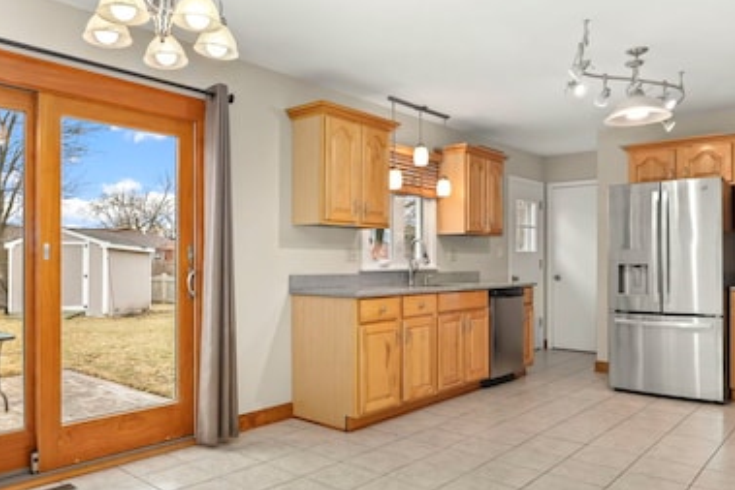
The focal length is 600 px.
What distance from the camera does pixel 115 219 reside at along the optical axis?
11.4ft

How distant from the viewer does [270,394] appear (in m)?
4.25

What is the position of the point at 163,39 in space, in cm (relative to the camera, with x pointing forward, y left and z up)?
(250, 86, 86)

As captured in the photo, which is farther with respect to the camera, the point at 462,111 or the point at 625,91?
the point at 462,111

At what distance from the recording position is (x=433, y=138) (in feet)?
20.1

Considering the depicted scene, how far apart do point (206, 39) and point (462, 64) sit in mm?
2502

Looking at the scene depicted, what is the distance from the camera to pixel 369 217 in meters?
4.75

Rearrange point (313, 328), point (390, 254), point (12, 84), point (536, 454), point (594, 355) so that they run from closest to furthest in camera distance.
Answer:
point (12, 84)
point (536, 454)
point (313, 328)
point (390, 254)
point (594, 355)

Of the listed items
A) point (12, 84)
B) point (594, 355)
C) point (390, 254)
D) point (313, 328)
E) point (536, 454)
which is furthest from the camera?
point (594, 355)

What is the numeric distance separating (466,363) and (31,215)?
141 inches

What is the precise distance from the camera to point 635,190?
17.6ft

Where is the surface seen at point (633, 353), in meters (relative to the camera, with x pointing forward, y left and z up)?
(5.32, -2.26, -0.94)

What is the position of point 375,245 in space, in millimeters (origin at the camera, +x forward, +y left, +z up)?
(5414, -55, -7)

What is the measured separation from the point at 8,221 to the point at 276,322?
6.26 ft

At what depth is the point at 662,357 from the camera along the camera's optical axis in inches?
205

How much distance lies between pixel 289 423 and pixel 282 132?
212 cm

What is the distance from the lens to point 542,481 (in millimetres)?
3180

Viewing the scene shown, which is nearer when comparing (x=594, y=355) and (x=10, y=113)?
(x=10, y=113)

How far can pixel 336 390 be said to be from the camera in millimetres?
4139

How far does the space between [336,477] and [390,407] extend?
122cm

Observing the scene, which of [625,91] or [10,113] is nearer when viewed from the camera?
[10,113]

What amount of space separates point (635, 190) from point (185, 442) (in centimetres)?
419

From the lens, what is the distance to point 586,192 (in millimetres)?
7829
